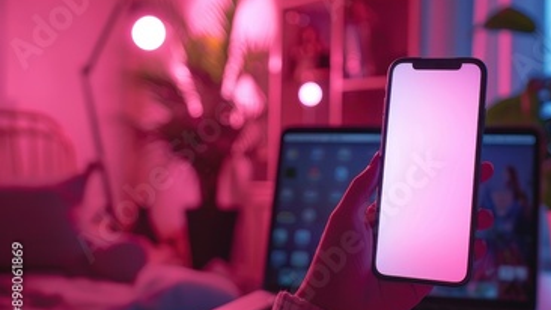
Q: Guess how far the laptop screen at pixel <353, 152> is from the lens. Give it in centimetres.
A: 100 centimetres
